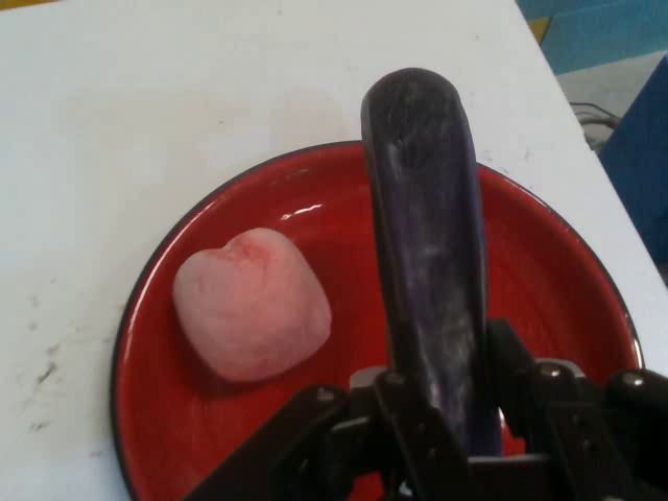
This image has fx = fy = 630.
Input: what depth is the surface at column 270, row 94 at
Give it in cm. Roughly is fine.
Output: It's about 40 centimeters away.
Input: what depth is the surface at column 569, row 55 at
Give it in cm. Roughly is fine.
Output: It's about 113 centimeters away.
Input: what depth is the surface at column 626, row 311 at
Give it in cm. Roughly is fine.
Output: It's about 31 centimeters away.
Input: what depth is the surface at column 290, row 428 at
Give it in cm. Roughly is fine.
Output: It's about 12 centimeters away.
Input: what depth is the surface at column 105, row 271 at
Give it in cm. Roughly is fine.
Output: It's about 34 centimeters away.
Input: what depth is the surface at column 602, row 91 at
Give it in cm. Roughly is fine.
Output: It's about 117 centimeters away.
